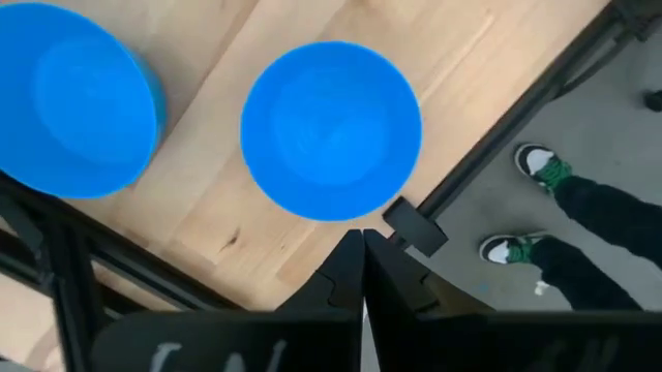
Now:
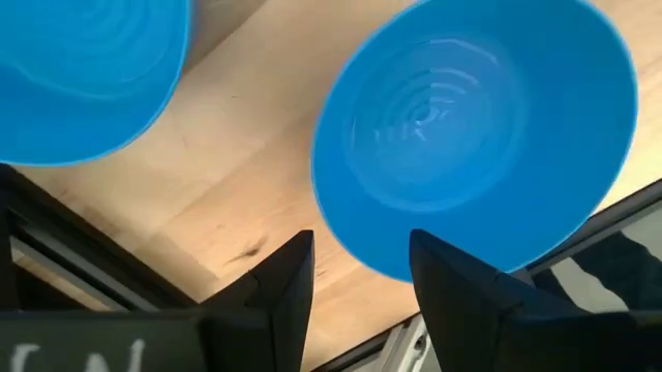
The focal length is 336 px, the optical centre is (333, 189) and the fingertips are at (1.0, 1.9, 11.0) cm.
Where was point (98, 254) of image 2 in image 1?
[150, 263]
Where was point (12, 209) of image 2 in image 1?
[91, 236]
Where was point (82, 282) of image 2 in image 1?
[143, 283]
